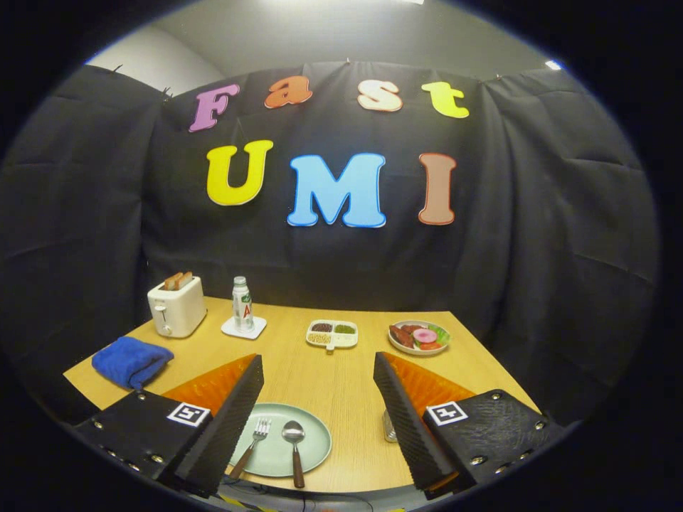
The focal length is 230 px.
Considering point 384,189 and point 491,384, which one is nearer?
point 491,384

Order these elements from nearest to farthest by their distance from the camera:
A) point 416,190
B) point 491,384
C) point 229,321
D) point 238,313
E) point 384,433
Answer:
1. point 384,433
2. point 491,384
3. point 238,313
4. point 229,321
5. point 416,190

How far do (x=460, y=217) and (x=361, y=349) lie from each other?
68.0cm

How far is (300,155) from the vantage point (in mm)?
848

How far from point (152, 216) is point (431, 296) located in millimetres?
1443

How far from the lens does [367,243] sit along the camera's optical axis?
0.886 meters

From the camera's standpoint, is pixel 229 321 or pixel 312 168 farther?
pixel 312 168

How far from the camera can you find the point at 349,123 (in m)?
0.816

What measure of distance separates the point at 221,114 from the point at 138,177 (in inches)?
24.68

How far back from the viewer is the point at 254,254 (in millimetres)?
923

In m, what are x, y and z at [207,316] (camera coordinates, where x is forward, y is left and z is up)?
(0.788, 0.529, -0.276)

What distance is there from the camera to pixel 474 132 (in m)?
0.779

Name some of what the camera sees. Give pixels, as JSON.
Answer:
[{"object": "plate", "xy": [311, 445]}]

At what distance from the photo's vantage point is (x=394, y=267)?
89.5 cm

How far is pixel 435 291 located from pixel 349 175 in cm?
62.7

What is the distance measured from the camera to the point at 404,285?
906mm

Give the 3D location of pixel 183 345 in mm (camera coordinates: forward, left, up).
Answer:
(551, 481, -316)

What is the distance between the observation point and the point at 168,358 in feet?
1.443
